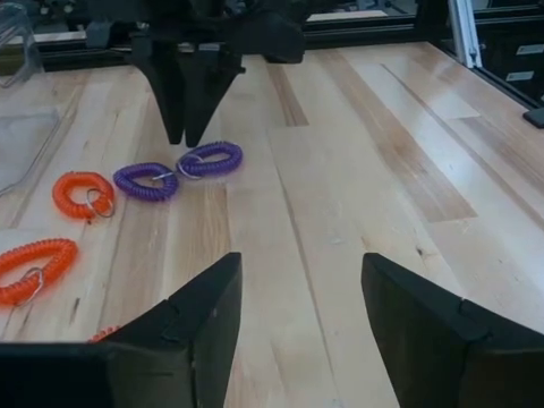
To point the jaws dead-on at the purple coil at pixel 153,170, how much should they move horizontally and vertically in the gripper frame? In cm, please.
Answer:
11.1 cm to the left, 2.2 cm down
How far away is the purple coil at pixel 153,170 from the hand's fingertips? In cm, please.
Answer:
Around 23.6 cm
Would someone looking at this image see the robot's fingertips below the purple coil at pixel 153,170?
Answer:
Yes
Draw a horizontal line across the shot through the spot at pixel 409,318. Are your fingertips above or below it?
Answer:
Above
